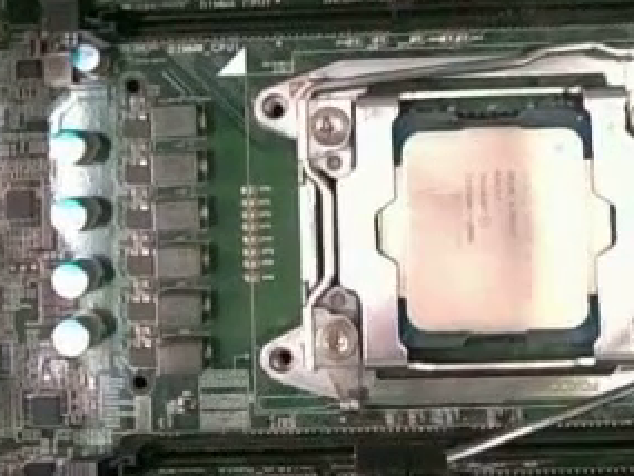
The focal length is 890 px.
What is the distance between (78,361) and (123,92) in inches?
2.41

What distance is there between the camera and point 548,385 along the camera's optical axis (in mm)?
195

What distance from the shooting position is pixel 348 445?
0.198 m

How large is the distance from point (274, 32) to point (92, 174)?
0.170ft

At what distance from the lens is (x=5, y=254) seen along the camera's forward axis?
20.3 cm

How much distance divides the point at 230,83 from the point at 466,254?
64 millimetres

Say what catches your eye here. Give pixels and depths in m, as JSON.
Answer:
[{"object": "socket", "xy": [503, 221], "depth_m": 0.187}]

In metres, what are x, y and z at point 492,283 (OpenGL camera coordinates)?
(0.037, -0.009, -0.188)

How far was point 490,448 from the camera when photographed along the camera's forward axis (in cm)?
19.5

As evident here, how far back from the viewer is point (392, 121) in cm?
18.9

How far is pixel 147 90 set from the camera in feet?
0.649

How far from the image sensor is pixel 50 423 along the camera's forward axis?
0.204 metres

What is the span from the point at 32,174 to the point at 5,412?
5.4 centimetres

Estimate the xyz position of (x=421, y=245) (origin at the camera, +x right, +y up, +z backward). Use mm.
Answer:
(22, -1, -189)

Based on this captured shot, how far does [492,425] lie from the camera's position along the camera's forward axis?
19.6 centimetres
